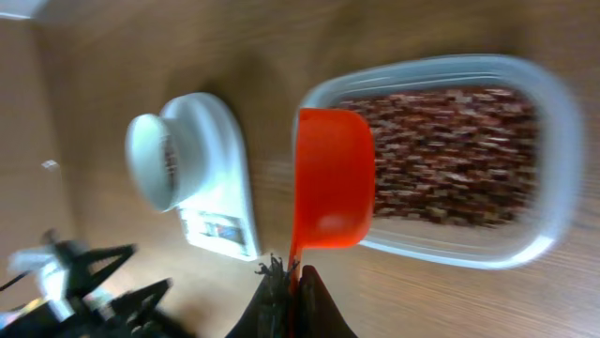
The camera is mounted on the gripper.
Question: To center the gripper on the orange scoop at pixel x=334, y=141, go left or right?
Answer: That's right.

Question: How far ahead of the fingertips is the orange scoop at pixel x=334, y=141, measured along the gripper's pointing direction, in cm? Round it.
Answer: Still 2cm.

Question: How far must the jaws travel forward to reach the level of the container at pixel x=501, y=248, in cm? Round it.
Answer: I'd say 6cm.

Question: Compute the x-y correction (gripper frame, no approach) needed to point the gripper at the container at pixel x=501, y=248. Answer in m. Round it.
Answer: The gripper should go 0.11m to the right and 0.04m down.

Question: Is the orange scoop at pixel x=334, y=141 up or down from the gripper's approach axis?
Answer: It's up in the gripper's frame.

